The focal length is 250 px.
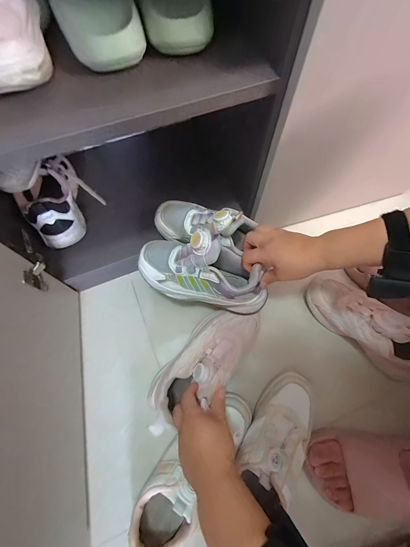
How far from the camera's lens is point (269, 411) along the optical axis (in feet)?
1.363

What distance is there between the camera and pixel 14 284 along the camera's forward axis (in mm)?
709

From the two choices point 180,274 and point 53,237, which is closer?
point 180,274

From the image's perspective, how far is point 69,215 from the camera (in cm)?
47.5

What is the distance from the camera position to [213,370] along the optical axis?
41.5 cm

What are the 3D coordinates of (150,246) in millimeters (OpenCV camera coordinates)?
(-99, -50, 460)

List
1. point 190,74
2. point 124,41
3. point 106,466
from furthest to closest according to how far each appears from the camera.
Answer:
point 106,466 → point 190,74 → point 124,41

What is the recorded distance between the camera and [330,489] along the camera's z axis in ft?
1.301

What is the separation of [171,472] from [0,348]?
0.466 metres

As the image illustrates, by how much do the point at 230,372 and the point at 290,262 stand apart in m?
0.204

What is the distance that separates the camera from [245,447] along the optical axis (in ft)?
1.224

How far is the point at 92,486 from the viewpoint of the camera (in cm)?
41.1

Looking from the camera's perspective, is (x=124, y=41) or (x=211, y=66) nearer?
(x=124, y=41)

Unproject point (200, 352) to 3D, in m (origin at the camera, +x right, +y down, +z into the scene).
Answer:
(-0.007, 0.135, 0.437)

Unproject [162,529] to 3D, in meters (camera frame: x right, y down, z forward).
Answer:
(-0.062, 0.376, 0.376)

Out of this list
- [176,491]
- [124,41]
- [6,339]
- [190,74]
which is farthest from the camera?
[6,339]

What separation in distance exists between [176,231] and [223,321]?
0.188m

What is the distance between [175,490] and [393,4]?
0.772 m

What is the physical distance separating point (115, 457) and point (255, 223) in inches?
18.82

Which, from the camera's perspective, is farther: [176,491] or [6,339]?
[6,339]

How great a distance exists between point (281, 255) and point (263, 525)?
29.9 cm

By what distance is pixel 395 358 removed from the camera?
416 millimetres

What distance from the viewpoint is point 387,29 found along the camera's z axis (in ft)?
1.328
